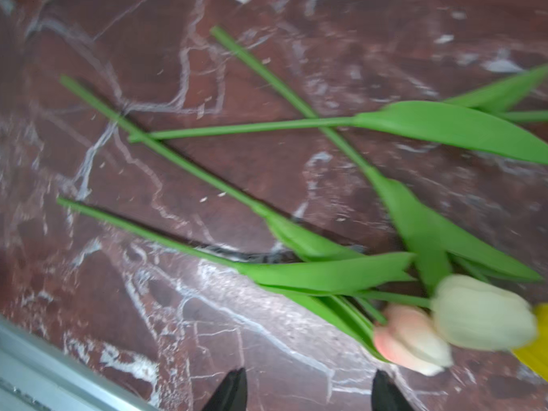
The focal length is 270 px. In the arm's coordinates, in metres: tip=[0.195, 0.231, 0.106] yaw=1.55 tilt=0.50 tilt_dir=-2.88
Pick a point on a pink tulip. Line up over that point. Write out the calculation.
Pink tulip: pixel (409, 342)
Going straight down, the gripper lands at: (325, 314)
Gap right in the picture: about 0.048 m
Gap up in the picture: about -0.008 m
Picture right, in the arm's axes = (cos(yaw), sin(yaw)) = (cos(1.55), sin(1.55)) = (0.021, 1.000)
Picture up, in the arm's axes = (-sin(yaw), cos(yaw)) = (-1.000, 0.021)
Move = gap right * picture right + gap up * picture up = 0.048 * (0.021, 1.000) + (-0.008) * (-1.000, 0.021) = (0.009, 0.048) m
New position = tip + move = (0.195, 0.231) + (0.009, 0.048) = (0.204, 0.279) m
Length of the move = sqrt(0.009^2 + 0.048^2) = 0.049 m
Lined up already (within 0.02 m)? 0.049 >= 0.02, so no
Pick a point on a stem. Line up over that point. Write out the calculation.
Stem: pixel (345, 120)
Going straight down, the gripper lands at: (325, 314)
Gap right in the picture: about 0.011 m
Gap up in the picture: about 0.121 m
Picture right, in the arm's axes = (cos(yaw), sin(yaw)) = (cos(1.55), sin(1.55)) = (0.021, 1.000)
Picture up, in the arm's axes = (-sin(yaw), cos(yaw)) = (-1.000, 0.021)
Move = gap right * picture right + gap up * picture up = 0.011 * (0.021, 1.000) + 0.121 * (-1.000, 0.021) = (-0.121, 0.014) m
New position = tip + move = (0.195, 0.231) + (-0.121, 0.014) = (0.074, 0.245) m
Length of the move = sqrt((-0.121)^2 + 0.014^2) = 0.122 m
Lined up already (within 0.02 m)? 0.122 >= 0.02, so no
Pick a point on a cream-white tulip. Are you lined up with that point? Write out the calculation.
Cream-white tulip: pixel (484, 318)
Going straight down, the gripper lands at: (325, 314)
Gap right in the picture: about 0.084 m
Gap up in the picture: about 0.009 m
Picture right, in the arm's axes = (cos(yaw), sin(yaw)) = (cos(1.55), sin(1.55)) = (0.021, 1.000)
Picture up, in the arm's axes = (-sin(yaw), cos(yaw)) = (-1.000, 0.021)
Move = gap right * picture right + gap up * picture up = 0.084 * (0.021, 1.000) + 0.009 * (-1.000, 0.021) = (-0.007, 0.084) m
New position = tip + move = (0.195, 0.231) + (-0.007, 0.084) = (0.188, 0.315) m
Length of the move = sqrt((-0.007)^2 + 0.084^2) = 0.084 m
Lined up (within 0.02 m)? 0.084 >= 0.02, so no
